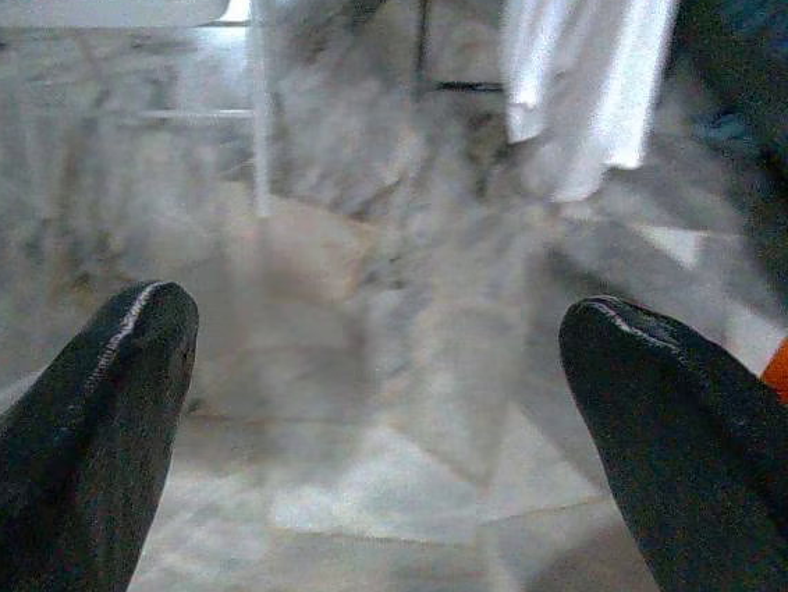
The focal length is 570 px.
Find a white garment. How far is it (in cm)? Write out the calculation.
Location: (588, 10)
Edge pixels: (503, 74), (659, 74)
Size in pixels = 659 - 503 = 156 px
Real size: about 19.4 cm
Distance from the camera = focal length * real size / size in pixels = 570 * 19.4 / 156 = 70.9 cm
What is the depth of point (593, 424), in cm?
9.2
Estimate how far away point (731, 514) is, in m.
0.061
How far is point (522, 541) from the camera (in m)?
0.723
